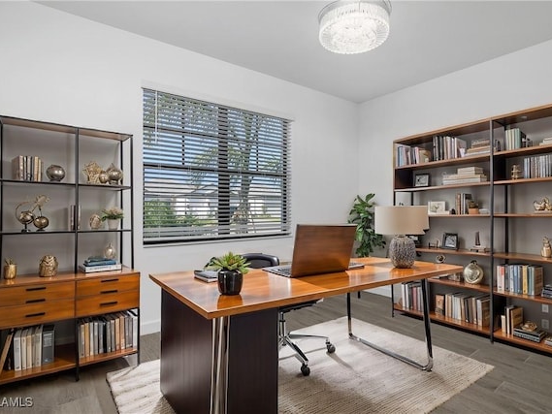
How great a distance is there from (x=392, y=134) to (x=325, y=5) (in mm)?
2427

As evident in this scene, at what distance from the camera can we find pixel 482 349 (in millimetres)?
2851

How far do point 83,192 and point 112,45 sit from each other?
137 cm

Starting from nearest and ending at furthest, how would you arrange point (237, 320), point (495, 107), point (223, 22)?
1. point (237, 320)
2. point (223, 22)
3. point (495, 107)

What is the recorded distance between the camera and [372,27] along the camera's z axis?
238cm

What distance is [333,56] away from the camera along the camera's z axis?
3589 mm

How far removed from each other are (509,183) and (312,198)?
2220 millimetres

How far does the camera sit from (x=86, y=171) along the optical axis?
2.64 metres

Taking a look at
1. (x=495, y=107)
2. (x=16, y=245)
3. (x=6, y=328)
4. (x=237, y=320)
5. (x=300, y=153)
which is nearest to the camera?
(x=237, y=320)

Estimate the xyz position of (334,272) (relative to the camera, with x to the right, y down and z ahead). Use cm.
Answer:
(38, 43, 214)

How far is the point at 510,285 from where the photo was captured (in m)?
3.08

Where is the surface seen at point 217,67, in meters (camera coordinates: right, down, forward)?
(-0.65, -1.55, 3.67)

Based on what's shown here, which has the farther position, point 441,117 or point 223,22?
point 441,117

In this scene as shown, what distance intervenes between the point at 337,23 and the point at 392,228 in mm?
1519

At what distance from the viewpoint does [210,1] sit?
2657 mm

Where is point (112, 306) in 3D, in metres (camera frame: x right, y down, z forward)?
(-1.21, 0.74, 2.45)

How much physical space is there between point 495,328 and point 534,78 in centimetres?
250

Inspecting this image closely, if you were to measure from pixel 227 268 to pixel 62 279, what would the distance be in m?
1.43

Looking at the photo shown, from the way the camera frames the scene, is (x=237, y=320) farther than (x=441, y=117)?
No

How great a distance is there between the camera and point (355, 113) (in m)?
5.11

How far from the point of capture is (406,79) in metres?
4.16

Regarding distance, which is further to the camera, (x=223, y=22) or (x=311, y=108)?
(x=311, y=108)

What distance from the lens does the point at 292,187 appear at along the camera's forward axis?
14.2 ft
